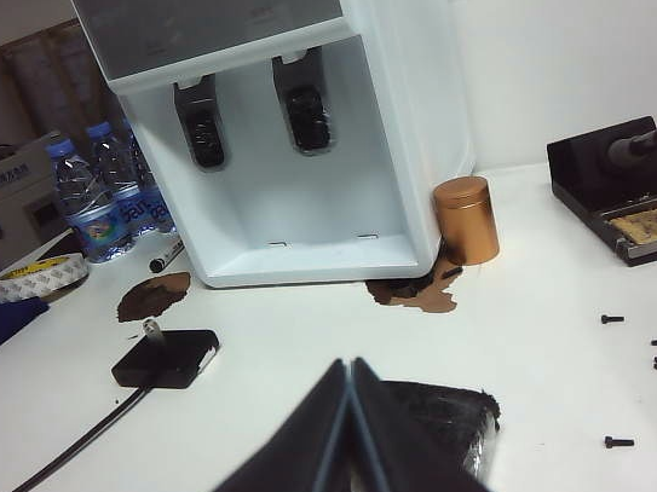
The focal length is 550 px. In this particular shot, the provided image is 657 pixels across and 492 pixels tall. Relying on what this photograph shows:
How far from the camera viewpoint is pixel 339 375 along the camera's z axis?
9.3 centimetres

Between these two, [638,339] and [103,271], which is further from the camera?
[103,271]

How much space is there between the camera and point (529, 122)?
1.958 ft

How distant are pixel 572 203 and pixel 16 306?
1.992ft

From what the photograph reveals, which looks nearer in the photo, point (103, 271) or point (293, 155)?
point (293, 155)

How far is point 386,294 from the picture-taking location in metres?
0.454

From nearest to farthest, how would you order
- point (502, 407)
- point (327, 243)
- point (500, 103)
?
point (502, 407)
point (327, 243)
point (500, 103)

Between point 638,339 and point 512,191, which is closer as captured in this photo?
point 638,339

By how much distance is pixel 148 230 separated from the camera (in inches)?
31.47

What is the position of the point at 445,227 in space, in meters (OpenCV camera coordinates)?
(0.098, -0.015, 0.455)

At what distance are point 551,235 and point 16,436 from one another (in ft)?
1.518

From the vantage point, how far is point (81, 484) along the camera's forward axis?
37.2cm

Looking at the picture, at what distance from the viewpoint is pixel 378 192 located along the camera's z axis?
0.487 meters

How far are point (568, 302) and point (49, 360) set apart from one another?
470mm

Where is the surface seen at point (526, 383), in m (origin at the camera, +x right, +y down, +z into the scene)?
(0.118, 0.082, 0.328)

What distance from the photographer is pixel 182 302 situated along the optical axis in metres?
0.565

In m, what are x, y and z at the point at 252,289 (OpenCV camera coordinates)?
(-0.075, 0.043, 0.543)

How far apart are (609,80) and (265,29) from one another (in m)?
0.368

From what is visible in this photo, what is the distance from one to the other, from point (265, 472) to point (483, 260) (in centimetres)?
41.2

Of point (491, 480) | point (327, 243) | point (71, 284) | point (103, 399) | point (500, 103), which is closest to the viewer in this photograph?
point (491, 480)

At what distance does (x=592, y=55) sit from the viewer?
21.40 inches

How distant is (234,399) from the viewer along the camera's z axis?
399 millimetres

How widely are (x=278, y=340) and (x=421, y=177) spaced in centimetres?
17.3
